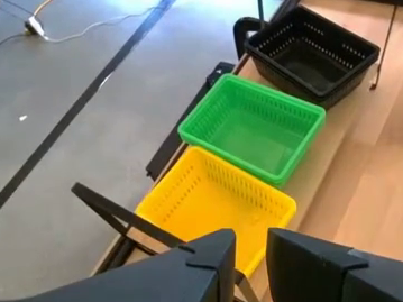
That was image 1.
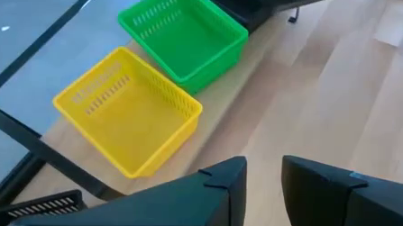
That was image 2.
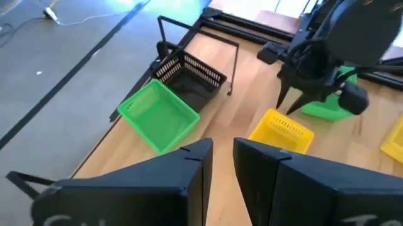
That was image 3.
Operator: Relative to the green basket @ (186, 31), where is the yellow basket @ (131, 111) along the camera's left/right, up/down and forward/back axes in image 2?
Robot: left by 0.070 m, down by 0.129 m, back by 0.046 m
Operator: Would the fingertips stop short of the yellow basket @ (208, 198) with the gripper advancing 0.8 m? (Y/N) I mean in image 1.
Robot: N
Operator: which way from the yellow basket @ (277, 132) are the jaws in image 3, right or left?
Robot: left
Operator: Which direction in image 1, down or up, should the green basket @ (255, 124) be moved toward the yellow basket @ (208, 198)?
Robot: down
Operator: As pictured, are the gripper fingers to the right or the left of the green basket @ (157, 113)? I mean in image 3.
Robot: right
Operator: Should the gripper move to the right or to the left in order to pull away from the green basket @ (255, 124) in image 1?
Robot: left
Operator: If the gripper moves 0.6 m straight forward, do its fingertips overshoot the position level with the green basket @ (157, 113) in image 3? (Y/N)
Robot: Y
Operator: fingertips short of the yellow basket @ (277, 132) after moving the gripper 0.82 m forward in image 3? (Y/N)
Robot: N
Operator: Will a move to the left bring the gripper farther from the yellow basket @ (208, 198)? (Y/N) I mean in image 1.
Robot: N
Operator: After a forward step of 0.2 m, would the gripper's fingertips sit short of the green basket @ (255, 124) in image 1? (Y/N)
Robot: Y
